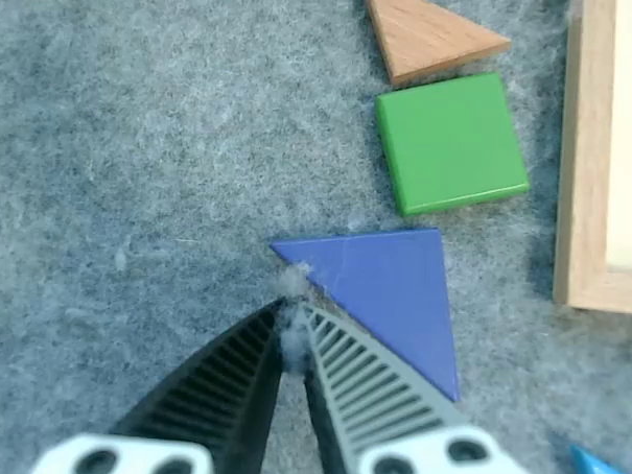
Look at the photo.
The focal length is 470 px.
Operator: Can you tell how far the dark blue triangle located at column 390, row 287 is from the camera?
Robot: 12.7 cm
Operator: how far away is the surface at column 480, row 5 from the camera in this shot
Robot: 14.2 cm
Operator: What's the z-distance of the surface at column 420, row 39 from the camera?
Robot: 13.4 cm
Operator: The surface at column 238, row 25 is how far from the camera?
Robot: 14.8 cm
Operator: Calculate the distance from the dark blue triangle located at column 390, row 287 to the surface at column 238, row 25.
Robot: 9.4 cm
Operator: Estimate how far from the lens the surface at column 116, row 196 is.
Robot: 14.6 cm
Operator: what is distance of the surface at column 203, row 186 to the camera
Robot: 14.4 cm
